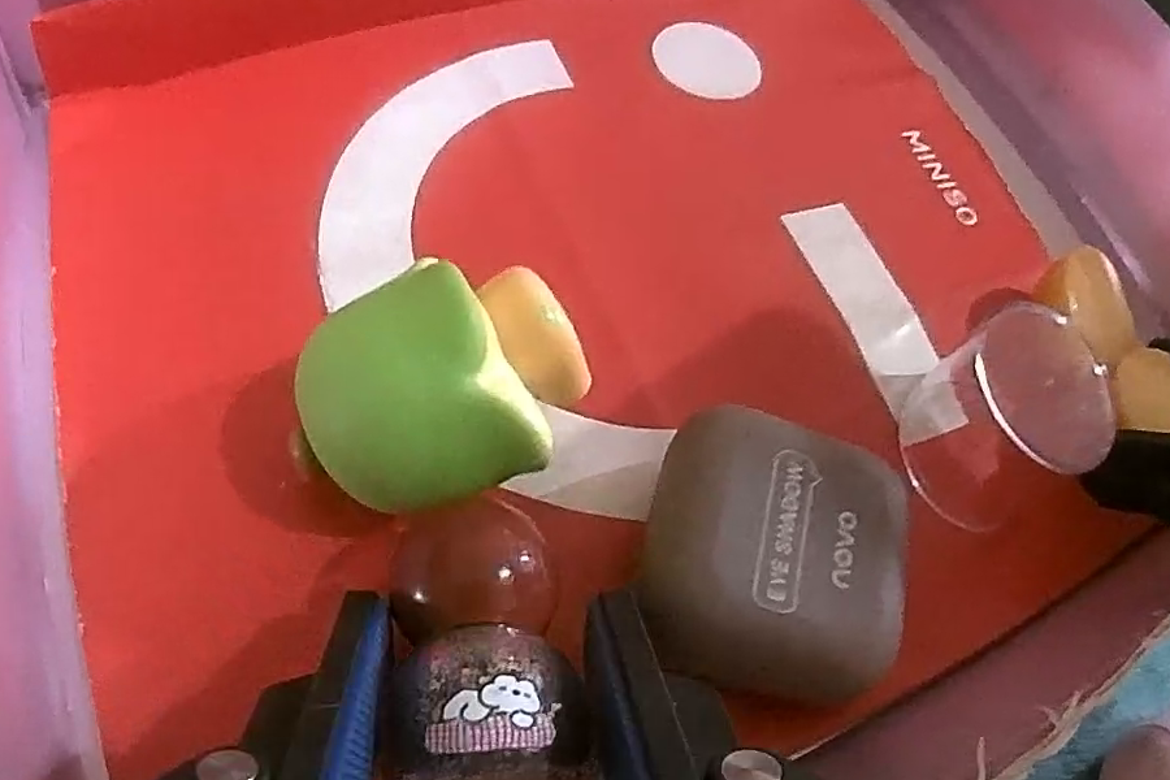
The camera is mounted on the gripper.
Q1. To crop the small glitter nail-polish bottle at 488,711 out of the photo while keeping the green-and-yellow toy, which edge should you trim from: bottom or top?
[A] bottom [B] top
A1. [A]

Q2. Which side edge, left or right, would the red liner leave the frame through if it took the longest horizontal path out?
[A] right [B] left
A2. [A]

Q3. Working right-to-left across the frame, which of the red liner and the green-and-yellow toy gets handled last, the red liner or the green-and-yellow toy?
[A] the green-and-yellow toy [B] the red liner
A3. [B]

